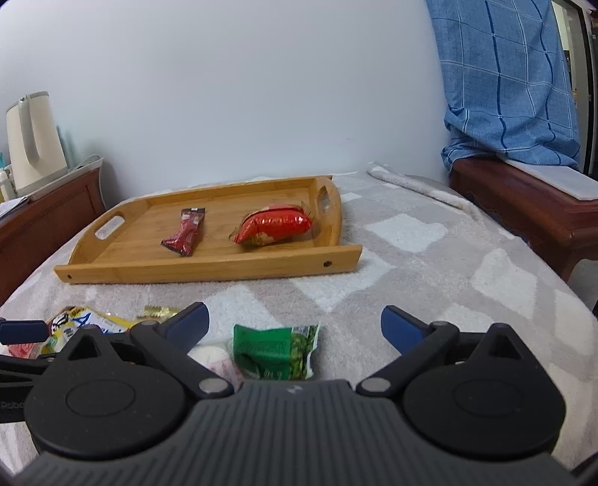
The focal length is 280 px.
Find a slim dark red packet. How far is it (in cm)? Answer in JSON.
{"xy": [185, 232], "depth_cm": 31.1}
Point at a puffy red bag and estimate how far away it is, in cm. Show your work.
Location: (274, 226)
Edge pixels: (231, 237), (307, 214)
Size in pixels = √((307 − 231)² + (237 − 214)²) = 79 px
True size ≈ 8.4 cm
Depth = focal length × true size ÷ size in pixels = 280 × 8.4 ÷ 79 = 29.8 cm
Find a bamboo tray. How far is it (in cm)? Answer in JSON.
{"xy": [209, 267], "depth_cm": 25.5}
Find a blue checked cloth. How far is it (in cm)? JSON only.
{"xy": [504, 82], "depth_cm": 45.0}
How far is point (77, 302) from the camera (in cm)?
24.9
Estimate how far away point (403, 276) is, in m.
0.247
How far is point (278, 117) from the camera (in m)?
0.630
